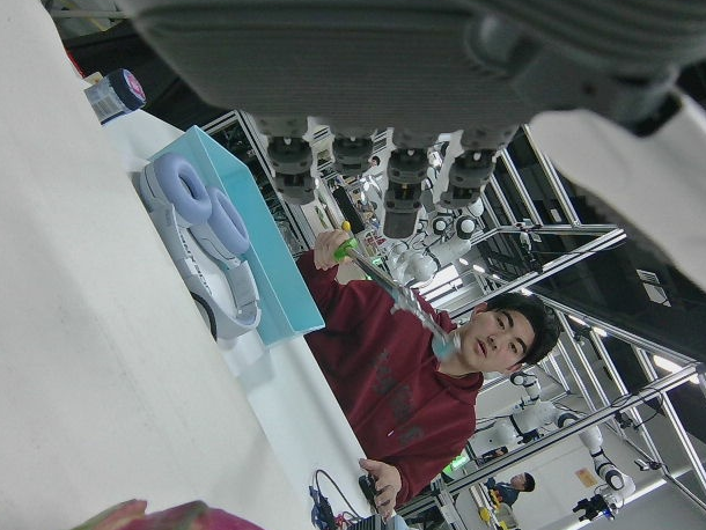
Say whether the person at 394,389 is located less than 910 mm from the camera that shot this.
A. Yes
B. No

B. No

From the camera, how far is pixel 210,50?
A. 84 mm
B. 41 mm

A. 84 mm

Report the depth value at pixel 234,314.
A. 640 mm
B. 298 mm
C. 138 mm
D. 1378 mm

A. 640 mm

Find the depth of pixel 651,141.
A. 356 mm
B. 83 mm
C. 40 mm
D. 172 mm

B. 83 mm

